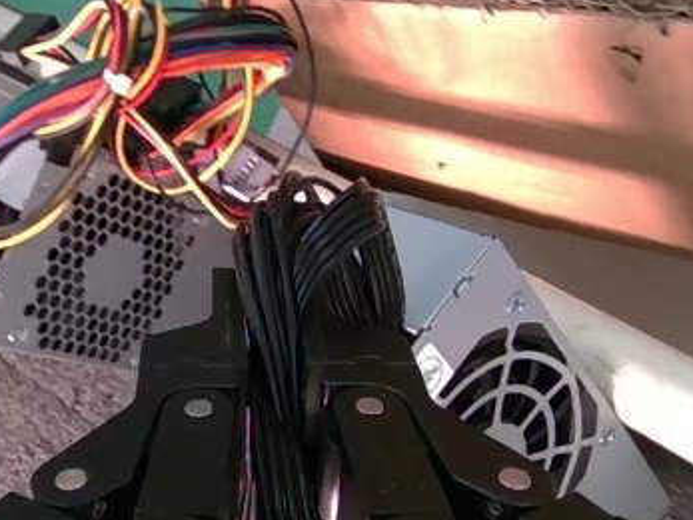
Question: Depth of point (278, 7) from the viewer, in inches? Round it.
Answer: The camera is 13in from point (278, 7).

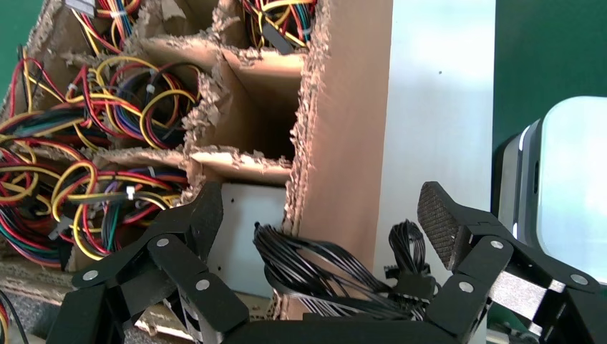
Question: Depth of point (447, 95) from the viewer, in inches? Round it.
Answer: The camera is 18in from point (447, 95).

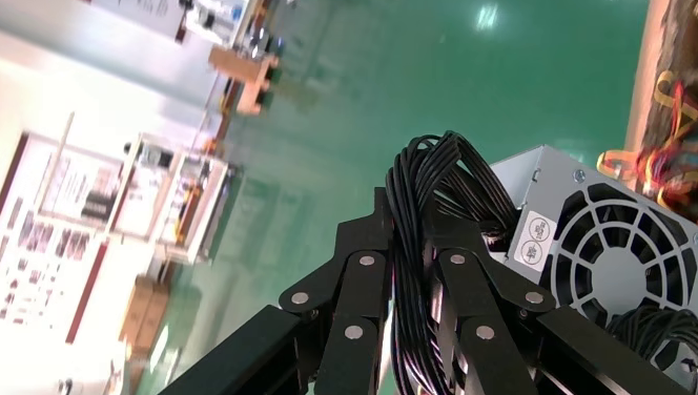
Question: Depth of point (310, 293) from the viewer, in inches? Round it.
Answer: The camera is 4in from point (310, 293).

